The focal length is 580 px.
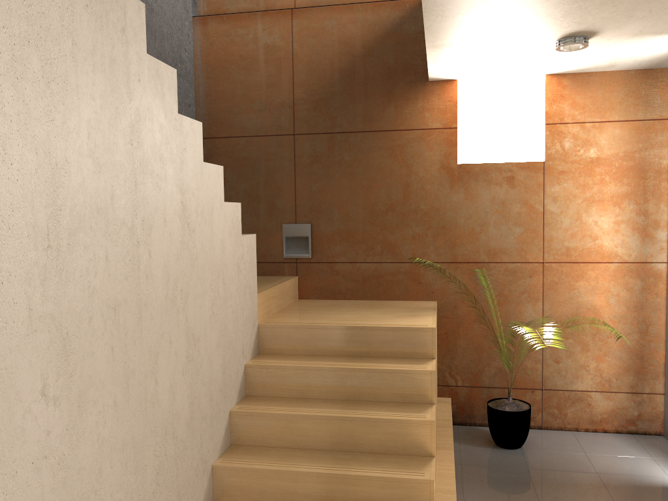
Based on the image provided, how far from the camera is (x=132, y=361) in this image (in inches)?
81.1

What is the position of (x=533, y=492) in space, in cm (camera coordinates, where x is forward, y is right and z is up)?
(325, 112, -136)

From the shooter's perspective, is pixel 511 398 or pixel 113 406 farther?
pixel 511 398

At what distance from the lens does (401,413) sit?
2.92 m

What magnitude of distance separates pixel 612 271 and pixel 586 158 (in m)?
0.80

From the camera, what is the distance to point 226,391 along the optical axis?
296 cm

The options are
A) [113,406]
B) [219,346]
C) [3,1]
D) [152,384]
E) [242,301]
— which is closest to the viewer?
[3,1]

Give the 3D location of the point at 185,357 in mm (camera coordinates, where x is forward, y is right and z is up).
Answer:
(2486, -638, -458)

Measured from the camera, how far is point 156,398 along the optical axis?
2229 mm

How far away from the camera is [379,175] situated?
168 inches

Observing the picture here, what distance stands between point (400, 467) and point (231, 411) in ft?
3.00

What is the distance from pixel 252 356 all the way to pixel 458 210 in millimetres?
1848

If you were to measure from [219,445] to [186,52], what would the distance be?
293 centimetres

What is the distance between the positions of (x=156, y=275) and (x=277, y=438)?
1.20 meters

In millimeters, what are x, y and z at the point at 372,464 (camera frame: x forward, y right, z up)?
(2744, 181, -1017)

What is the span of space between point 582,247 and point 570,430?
1.32m

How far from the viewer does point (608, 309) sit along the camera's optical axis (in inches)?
159

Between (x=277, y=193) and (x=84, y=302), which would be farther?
(x=277, y=193)

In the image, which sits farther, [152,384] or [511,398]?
[511,398]

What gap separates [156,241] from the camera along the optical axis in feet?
7.33

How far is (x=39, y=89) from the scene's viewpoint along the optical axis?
1.59m

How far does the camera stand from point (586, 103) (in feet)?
13.1

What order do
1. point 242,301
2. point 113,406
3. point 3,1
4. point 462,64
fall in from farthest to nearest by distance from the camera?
point 462,64
point 242,301
point 113,406
point 3,1
